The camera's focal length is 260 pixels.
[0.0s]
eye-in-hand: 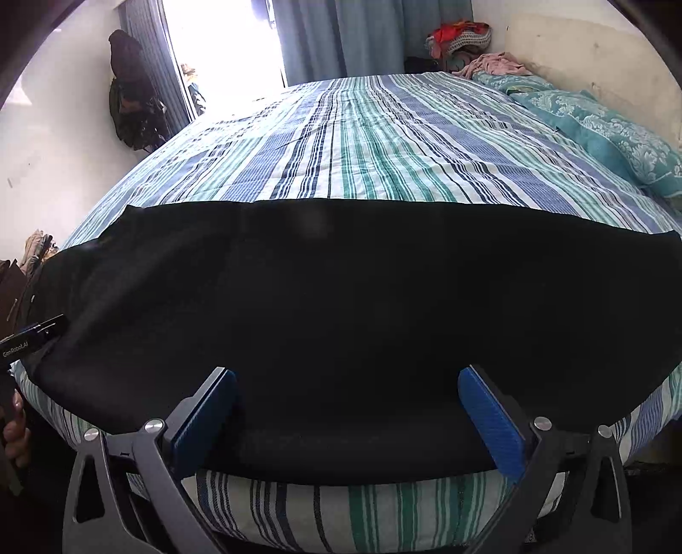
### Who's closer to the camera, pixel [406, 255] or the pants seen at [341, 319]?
The pants seen at [341, 319].

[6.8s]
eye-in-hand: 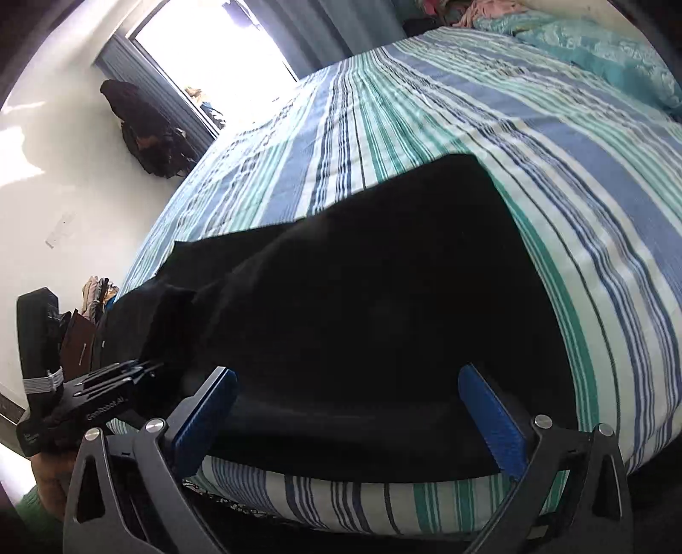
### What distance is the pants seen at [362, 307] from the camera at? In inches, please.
5.5 inches.

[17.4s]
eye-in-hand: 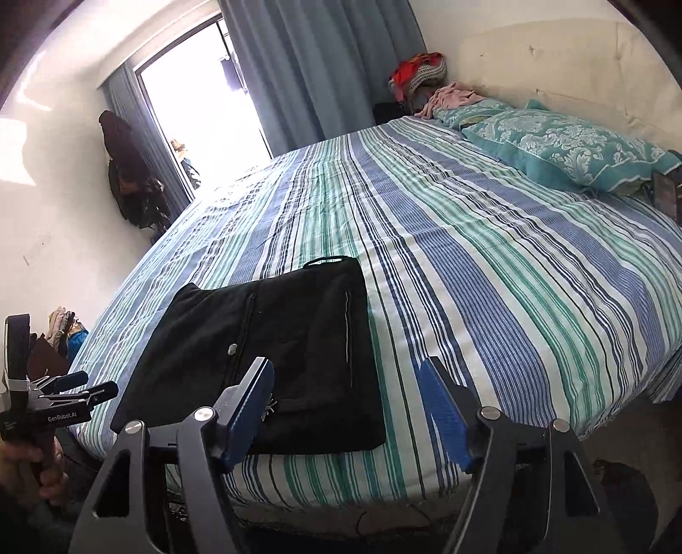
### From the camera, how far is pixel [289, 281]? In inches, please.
10.2 inches.

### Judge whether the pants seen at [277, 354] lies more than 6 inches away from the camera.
Yes.

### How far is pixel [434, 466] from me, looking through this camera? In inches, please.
6.3 inches.

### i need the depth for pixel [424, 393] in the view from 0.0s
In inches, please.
3.9 inches.

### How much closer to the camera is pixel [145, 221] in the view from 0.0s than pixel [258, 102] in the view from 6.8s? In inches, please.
83.5 inches.

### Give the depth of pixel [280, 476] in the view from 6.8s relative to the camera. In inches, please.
4.6 inches.

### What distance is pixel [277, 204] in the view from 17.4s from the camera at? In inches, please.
28.4 inches.

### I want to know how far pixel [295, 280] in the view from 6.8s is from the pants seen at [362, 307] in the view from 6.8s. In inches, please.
2.0 inches.

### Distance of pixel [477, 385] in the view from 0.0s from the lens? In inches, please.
3.3 inches.

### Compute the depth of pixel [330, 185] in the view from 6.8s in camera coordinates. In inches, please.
10.2 inches.

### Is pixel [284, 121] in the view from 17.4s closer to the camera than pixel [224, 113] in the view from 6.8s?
Yes.

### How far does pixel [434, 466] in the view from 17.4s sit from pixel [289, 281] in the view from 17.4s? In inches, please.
8.5 inches.

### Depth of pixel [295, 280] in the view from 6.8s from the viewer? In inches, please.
6.4 inches.

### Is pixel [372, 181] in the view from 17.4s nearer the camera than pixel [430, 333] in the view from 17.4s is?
No.

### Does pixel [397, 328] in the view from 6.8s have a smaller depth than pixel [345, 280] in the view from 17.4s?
Yes.

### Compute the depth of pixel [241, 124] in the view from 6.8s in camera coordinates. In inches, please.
40.1 inches.

